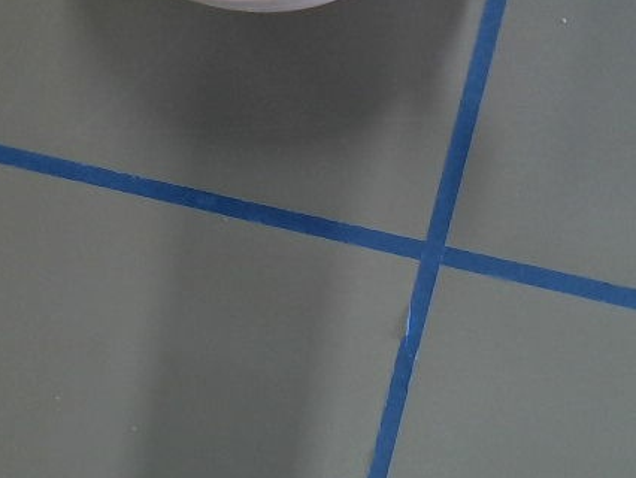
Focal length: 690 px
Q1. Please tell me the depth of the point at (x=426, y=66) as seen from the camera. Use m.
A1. 0.352 meters or so.

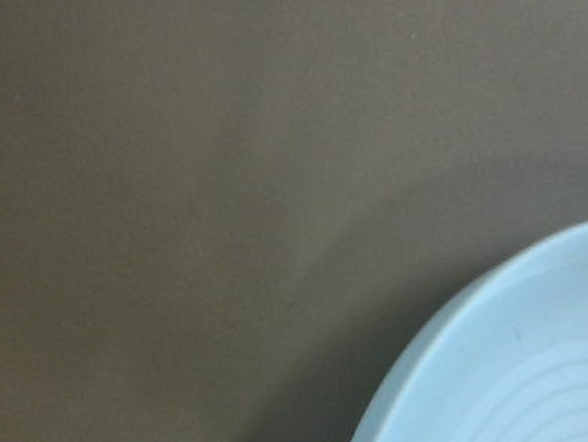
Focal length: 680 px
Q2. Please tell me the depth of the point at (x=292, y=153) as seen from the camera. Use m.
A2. 0.170 meters or so.

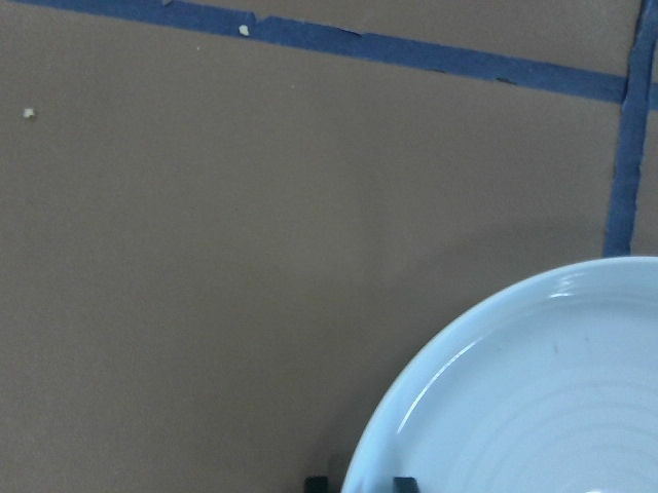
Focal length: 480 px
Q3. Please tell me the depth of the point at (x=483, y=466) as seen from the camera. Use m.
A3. 0.154 meters or so.

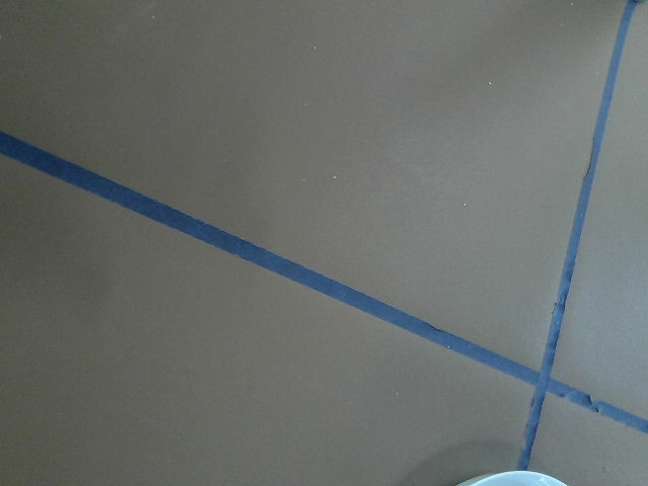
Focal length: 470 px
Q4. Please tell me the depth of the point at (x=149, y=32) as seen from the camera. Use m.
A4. 0.250 meters or so.

